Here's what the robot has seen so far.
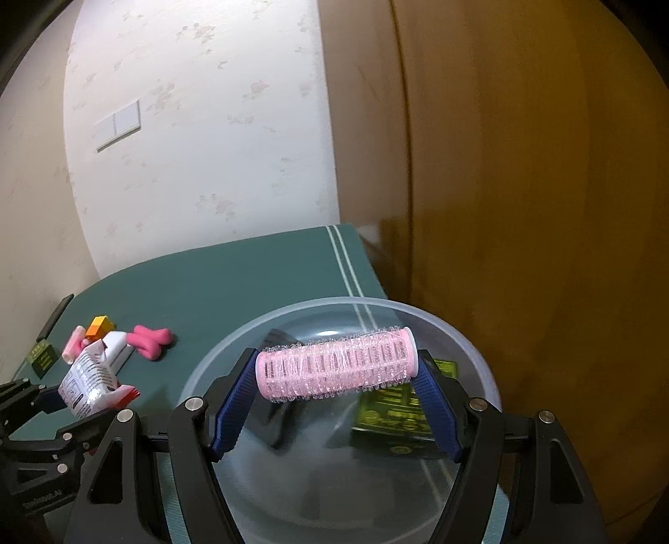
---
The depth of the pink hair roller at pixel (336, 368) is 0.100 metres.
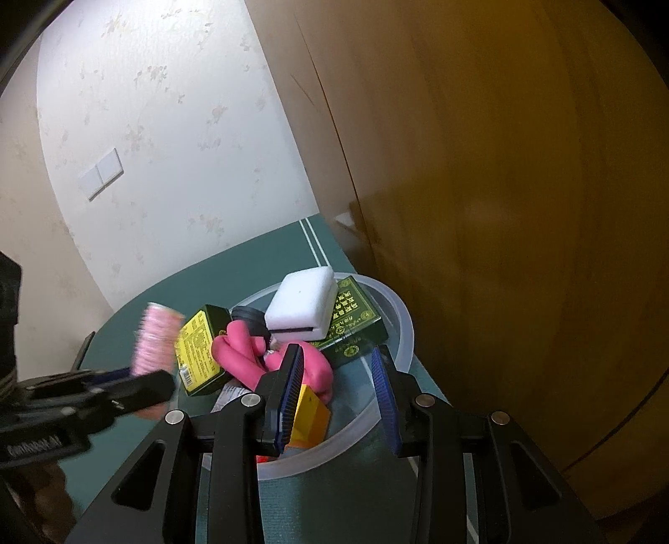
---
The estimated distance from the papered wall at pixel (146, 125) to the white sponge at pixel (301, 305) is 0.731 metres.
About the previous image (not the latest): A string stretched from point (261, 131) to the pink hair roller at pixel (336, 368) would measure 0.625 metres.
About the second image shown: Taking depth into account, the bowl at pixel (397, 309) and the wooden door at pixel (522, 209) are 0.130 metres apart.
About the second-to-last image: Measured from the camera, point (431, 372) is 0.091 metres away.
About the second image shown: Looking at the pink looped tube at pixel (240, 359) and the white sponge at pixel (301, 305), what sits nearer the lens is the pink looped tube.
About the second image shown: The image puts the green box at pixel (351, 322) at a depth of 0.205 metres.
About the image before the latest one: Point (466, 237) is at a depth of 0.179 metres.
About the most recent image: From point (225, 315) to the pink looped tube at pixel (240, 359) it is 0.066 metres.
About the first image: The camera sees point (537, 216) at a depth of 0.106 metres.
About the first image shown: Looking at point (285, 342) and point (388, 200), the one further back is point (388, 200).
